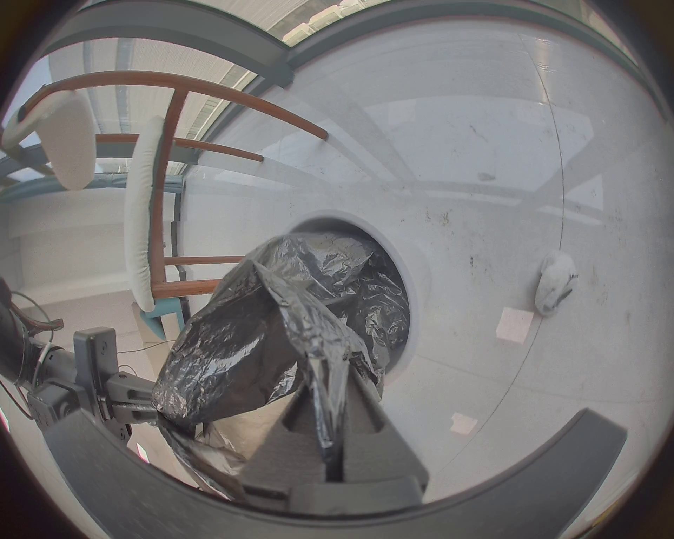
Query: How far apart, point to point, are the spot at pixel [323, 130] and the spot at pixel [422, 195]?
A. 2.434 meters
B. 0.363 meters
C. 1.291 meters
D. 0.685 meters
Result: B
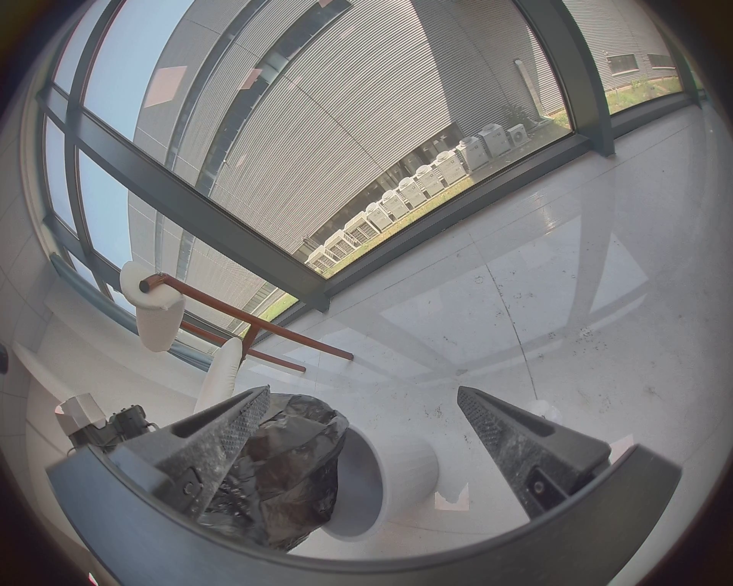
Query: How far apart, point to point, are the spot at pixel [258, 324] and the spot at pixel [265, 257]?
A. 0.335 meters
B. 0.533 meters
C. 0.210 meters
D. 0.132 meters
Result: A
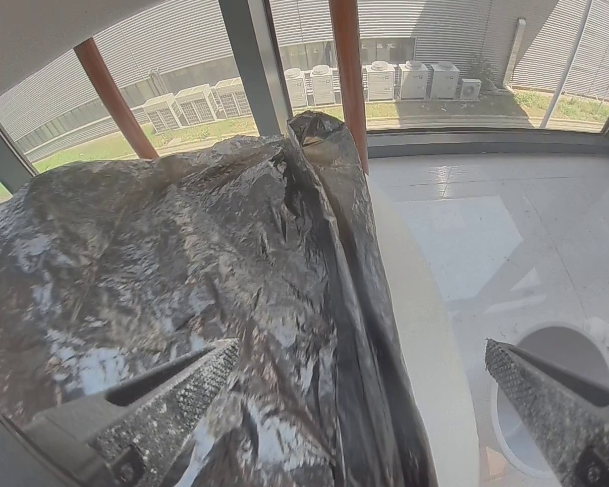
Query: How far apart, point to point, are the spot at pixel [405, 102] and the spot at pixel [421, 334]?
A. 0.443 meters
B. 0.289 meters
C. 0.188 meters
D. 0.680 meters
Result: D
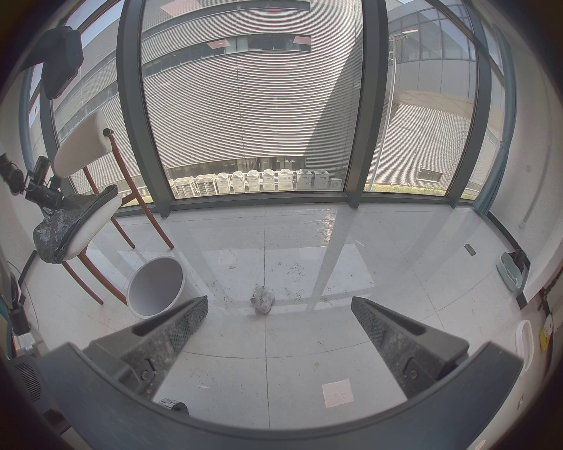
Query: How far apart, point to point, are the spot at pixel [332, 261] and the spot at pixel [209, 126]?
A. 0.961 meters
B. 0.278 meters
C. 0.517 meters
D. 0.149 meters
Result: A
